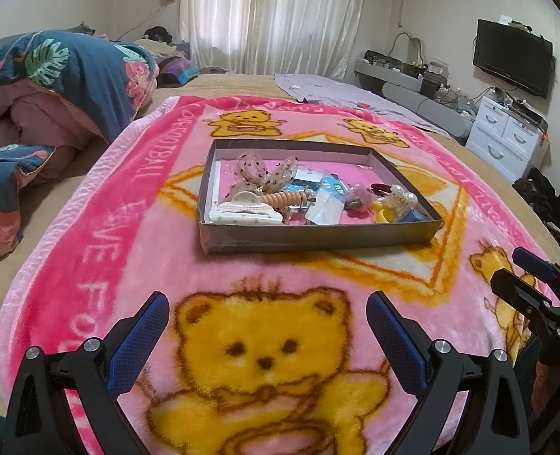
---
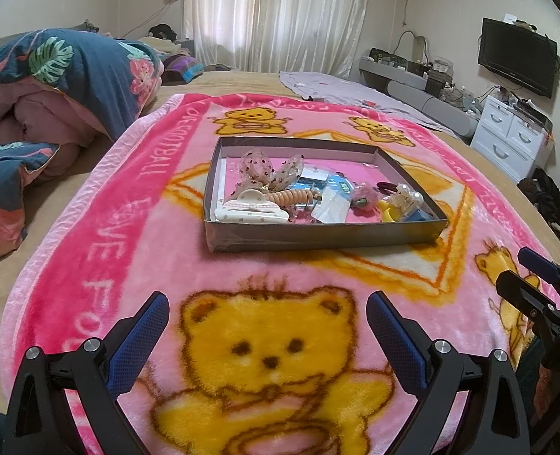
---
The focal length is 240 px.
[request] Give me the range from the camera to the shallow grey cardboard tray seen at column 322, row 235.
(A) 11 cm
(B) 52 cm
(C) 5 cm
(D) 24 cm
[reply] D
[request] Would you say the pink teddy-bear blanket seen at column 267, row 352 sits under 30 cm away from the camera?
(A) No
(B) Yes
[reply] B
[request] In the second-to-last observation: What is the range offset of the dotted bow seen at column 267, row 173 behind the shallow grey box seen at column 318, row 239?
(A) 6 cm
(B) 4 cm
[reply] A
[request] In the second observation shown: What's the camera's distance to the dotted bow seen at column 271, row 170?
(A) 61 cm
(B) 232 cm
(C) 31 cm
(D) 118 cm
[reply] C
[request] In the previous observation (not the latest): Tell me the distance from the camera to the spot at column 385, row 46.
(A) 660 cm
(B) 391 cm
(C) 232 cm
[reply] C
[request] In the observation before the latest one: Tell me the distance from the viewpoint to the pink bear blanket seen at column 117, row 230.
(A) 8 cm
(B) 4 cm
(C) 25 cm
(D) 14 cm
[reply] C
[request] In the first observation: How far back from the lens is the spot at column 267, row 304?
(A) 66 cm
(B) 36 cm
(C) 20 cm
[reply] C
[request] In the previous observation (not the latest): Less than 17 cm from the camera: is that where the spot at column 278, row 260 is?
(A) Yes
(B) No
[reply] B
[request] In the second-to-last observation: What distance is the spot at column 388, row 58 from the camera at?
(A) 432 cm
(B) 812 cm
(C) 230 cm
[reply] C
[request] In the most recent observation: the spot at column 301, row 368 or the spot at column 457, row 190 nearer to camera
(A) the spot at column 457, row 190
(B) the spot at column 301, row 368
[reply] B
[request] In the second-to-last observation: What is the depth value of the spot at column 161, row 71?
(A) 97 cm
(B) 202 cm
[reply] A
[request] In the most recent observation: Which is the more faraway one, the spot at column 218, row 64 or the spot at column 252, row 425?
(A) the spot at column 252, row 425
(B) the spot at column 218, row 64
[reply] B
